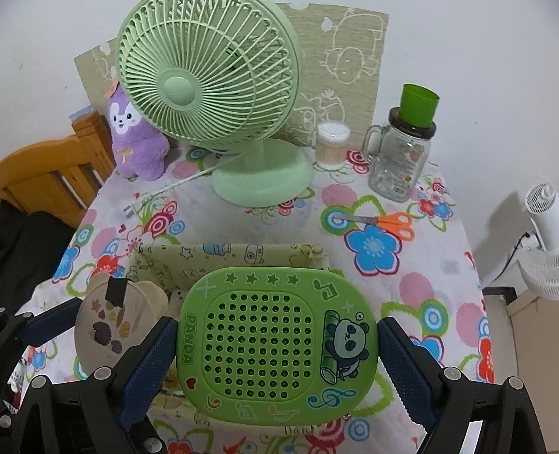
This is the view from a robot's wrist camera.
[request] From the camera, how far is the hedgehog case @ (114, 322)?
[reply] 0.126 m
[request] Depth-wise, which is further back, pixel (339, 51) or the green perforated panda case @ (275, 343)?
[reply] pixel (339, 51)
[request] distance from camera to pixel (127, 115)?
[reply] 0.367 m
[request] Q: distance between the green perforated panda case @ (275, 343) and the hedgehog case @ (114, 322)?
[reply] 0.104 m
